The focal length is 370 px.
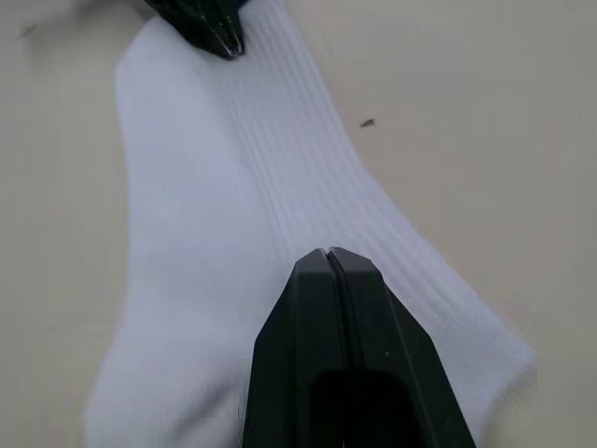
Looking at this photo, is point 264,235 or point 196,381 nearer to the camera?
point 196,381

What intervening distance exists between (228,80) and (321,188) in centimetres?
6.2

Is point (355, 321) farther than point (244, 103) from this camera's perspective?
No

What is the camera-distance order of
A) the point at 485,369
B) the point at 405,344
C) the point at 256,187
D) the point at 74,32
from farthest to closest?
1. the point at 74,32
2. the point at 256,187
3. the point at 485,369
4. the point at 405,344

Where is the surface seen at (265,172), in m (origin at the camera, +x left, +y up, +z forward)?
(0.011, 0.016, 0.117)

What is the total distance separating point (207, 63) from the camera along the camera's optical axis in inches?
5.79

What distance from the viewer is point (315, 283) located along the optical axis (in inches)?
2.79

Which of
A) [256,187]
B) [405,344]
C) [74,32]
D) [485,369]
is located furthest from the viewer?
[74,32]

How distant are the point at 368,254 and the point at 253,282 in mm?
33

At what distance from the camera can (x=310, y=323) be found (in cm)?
6.3

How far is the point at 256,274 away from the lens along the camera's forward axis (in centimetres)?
9.7

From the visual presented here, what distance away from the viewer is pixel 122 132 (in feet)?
0.452

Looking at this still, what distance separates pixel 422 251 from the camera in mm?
103

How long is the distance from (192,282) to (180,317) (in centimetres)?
1.1

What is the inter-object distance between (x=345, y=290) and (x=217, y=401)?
3.4cm

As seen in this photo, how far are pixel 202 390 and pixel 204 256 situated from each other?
3.8 centimetres

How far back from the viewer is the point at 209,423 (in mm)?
69

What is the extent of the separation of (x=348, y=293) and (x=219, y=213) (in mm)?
55

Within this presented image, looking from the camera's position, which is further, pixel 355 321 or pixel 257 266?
pixel 257 266

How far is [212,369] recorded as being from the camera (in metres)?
0.076

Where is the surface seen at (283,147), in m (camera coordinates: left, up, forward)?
(0.005, 0.025, 0.123)

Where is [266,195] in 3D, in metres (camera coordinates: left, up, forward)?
(0.010, 0.008, 0.112)

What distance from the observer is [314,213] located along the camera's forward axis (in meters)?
0.109
